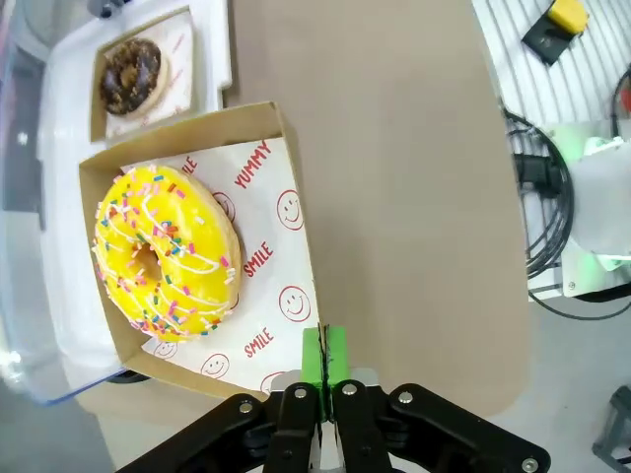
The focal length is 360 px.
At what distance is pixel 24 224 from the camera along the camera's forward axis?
35.2 cm

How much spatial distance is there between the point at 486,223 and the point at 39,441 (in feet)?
9.38

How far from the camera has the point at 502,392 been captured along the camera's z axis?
0.30 metres

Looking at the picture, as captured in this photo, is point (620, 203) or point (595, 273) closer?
point (620, 203)

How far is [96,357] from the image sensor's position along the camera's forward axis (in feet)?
1.22

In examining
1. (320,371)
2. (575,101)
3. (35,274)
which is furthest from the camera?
(575,101)

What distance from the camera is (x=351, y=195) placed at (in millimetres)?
322

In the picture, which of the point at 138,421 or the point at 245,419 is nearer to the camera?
the point at 245,419

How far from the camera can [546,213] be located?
399 mm

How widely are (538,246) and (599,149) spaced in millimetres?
158

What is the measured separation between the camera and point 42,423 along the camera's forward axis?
5.352ft

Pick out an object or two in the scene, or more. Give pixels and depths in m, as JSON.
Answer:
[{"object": "cardboard box", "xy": [198, 137], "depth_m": 0.168}, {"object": "yellow donut", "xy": [167, 251], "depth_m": 0.147}]

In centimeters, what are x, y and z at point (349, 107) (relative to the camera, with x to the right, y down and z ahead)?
(3.2, -12.6, 31.9)

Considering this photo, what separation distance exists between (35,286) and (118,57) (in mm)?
306

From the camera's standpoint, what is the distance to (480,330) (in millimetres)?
304

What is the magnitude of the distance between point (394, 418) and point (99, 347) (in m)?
0.42

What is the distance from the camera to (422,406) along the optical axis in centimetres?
9.2

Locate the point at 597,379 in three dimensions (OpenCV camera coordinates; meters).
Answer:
(1.009, 0.493, 0.913)
